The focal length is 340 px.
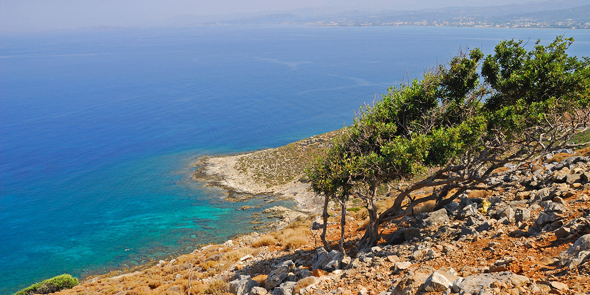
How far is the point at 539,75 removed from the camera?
16.3 metres

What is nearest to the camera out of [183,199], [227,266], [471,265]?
[471,265]

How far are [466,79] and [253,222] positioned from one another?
3522cm

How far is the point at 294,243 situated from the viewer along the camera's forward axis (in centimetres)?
2344

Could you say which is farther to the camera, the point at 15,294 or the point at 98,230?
the point at 98,230

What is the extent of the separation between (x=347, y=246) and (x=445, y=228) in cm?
606

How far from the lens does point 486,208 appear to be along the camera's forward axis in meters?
17.9

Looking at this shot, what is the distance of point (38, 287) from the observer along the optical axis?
101ft

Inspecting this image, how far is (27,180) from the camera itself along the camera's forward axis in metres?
70.1

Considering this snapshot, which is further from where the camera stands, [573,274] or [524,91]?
[524,91]

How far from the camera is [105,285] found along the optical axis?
27797 millimetres

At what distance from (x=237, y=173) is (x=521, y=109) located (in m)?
56.2

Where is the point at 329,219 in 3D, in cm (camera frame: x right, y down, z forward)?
(309, 648, 3109)

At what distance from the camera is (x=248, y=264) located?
866 inches

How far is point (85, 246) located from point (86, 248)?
103 cm

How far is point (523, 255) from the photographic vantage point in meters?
11.7

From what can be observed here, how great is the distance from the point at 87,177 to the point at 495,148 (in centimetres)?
7628

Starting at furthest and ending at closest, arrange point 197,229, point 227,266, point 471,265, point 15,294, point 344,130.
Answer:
point 197,229
point 15,294
point 227,266
point 344,130
point 471,265

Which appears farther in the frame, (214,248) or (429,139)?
(214,248)

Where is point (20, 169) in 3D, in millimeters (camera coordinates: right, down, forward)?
(-60867, 4858, 76250)

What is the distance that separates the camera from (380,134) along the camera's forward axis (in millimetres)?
17578

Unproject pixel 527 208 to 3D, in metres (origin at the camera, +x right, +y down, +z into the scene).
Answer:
(10.91, 2.85, 16.09)

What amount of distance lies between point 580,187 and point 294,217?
33.4m
